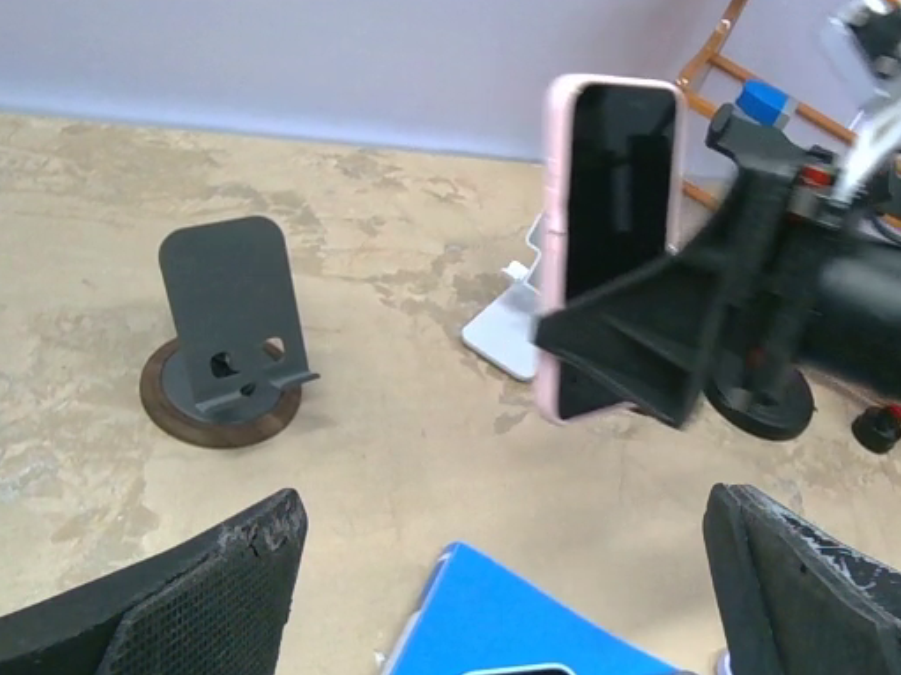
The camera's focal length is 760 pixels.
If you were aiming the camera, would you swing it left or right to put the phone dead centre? right
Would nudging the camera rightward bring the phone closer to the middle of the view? yes
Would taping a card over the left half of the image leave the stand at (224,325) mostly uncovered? no
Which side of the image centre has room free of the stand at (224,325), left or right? right
